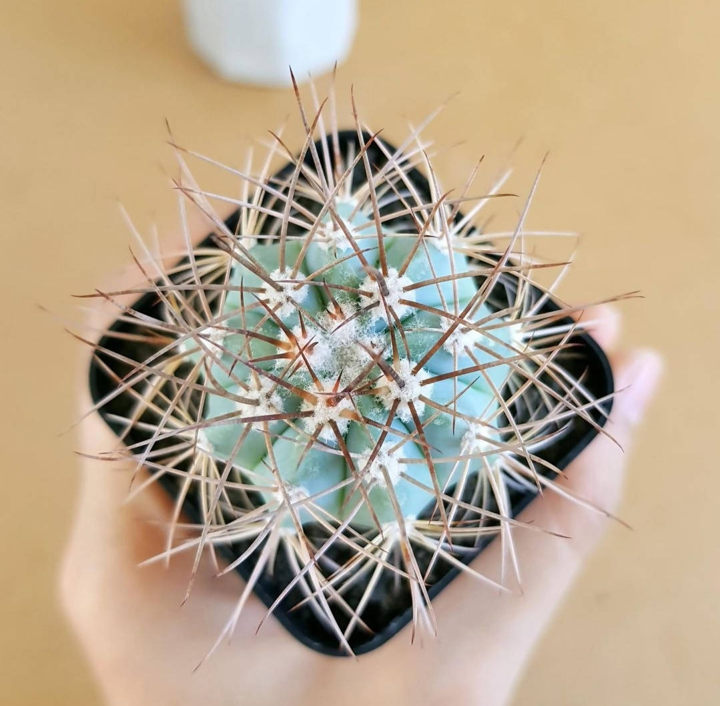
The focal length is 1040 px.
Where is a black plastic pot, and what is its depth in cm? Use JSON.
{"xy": [384, 596], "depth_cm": 19.1}
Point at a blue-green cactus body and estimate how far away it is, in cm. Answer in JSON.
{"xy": [345, 365], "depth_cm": 15.2}
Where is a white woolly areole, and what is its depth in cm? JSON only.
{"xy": [406, 390], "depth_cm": 14.5}
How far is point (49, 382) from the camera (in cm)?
24.8
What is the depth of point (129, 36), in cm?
26.6
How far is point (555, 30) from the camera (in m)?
0.268
